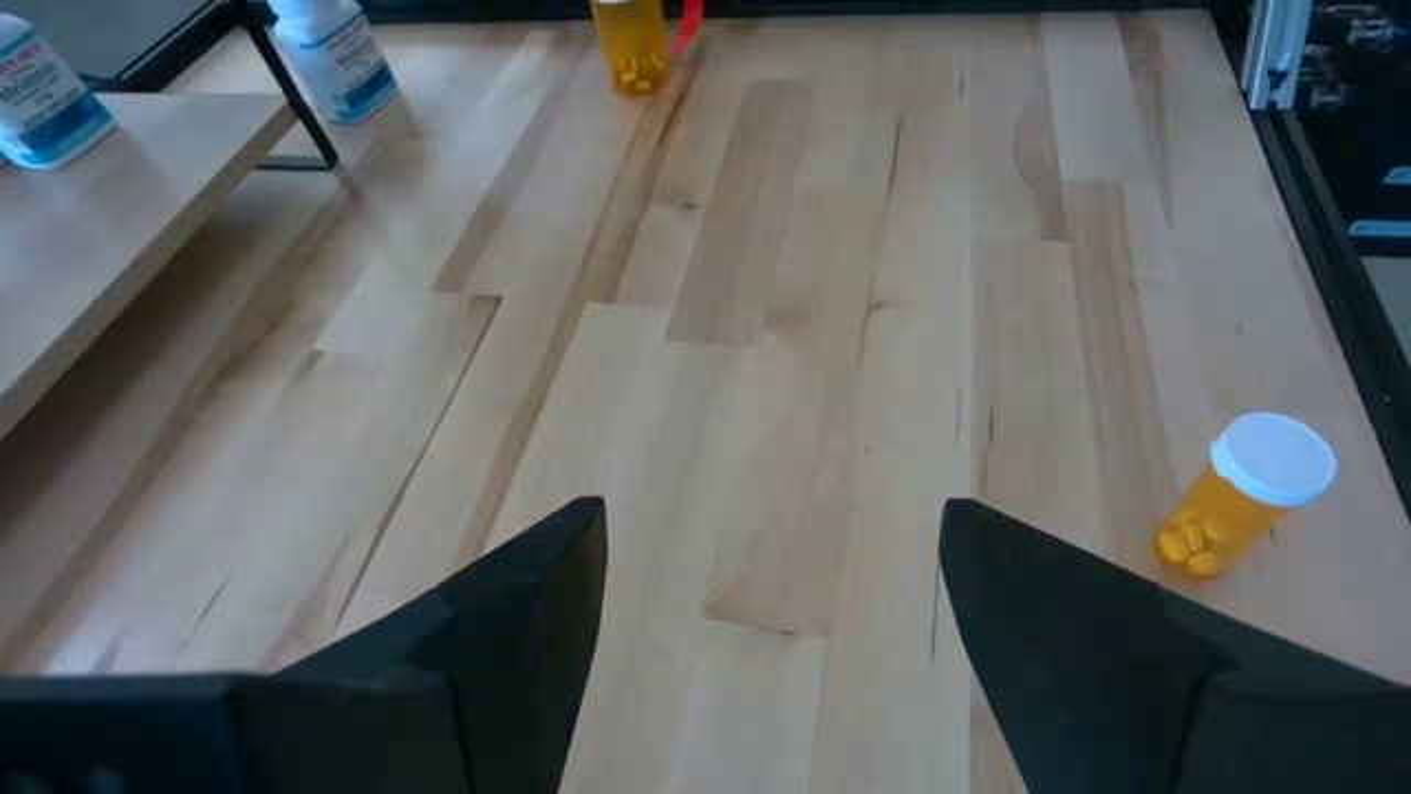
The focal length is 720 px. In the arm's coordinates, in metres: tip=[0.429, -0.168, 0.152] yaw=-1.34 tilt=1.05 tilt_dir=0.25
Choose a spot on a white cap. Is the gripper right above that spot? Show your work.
White cap: at (1271, 453)
Where the gripper would land: (766, 764)
Error right in the image ≈ 0.141 m
Error up in the image ≈ 0.058 m
Image right, in the arm's axes = (cos(yaw), sin(yaw)) = (cos(-1.34), sin(-1.34)) = (0.229, -0.973)
Image up, in the arm's axes = (-sin(yaw), cos(yaw)) = (0.973, 0.229)
Move = error right × image right + error up × image up = 0.141 × (0.229, -0.973) + 0.058 × (0.973, 0.229) = (0.089, -0.124) m
Goal = tip + move = (0.429, -0.168) + (0.089, -0.124) = (0.518, -0.292) m
Length of the move = √(0.089² + (-0.124)²) = 0.153 m
Lined up (within 0.02 m)? 0.153 ≥ 0.02, so no
